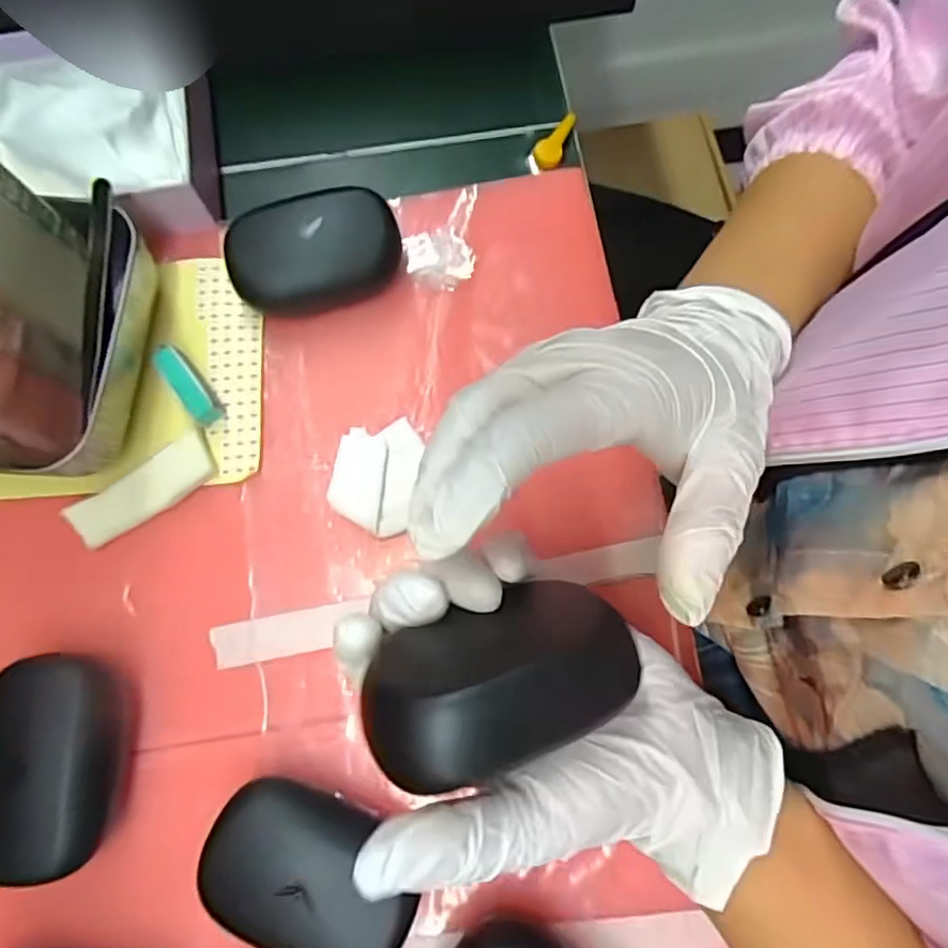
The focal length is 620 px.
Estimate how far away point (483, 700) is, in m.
0.168
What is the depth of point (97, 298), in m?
0.286
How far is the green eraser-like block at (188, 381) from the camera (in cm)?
30.3
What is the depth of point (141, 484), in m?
0.292
